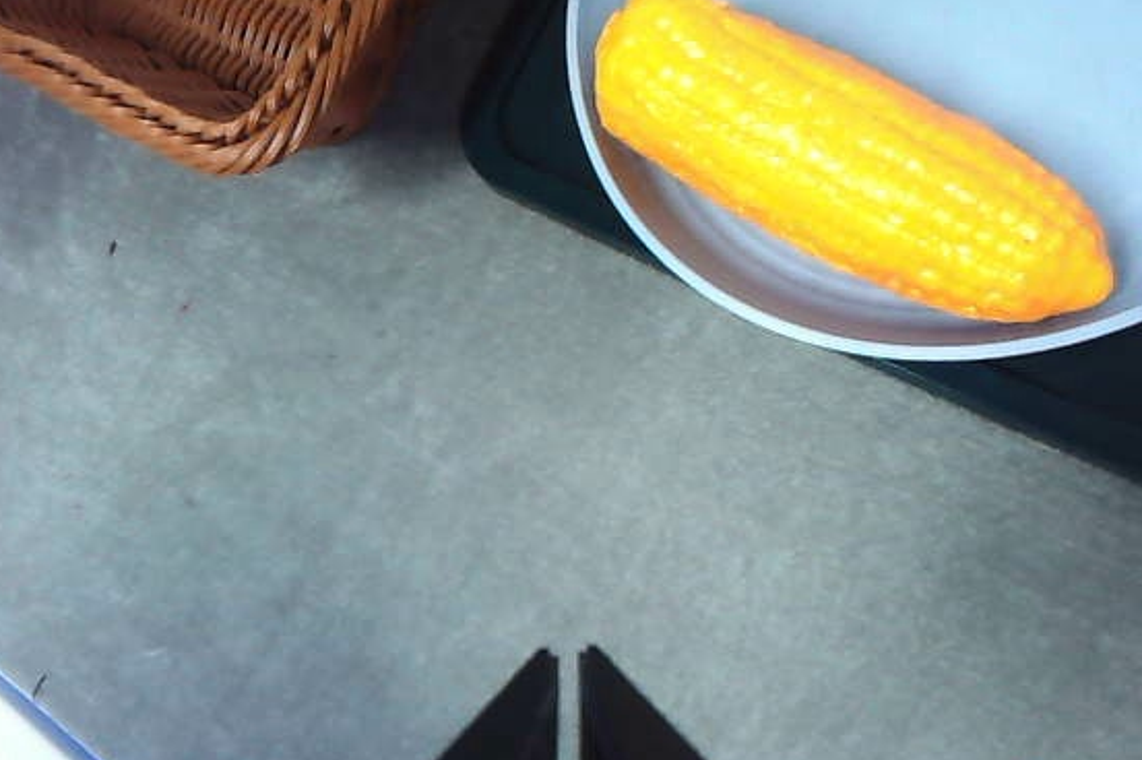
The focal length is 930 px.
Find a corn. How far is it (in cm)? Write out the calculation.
Location: (855, 149)
Edges: (599, 38), (1105, 296)
Size in the image = √((1105 - 599)² + (296 - 38)²) = 568 px
Real size ≈ 13.5 cm
Depth = focal length × real size / size in the image = 930 × 13.5 / 568 = 22.1 cm
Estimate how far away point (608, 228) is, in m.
0.269
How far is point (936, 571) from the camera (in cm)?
23.5
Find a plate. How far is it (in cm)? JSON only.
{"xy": [713, 269], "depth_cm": 24.3}
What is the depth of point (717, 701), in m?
0.248
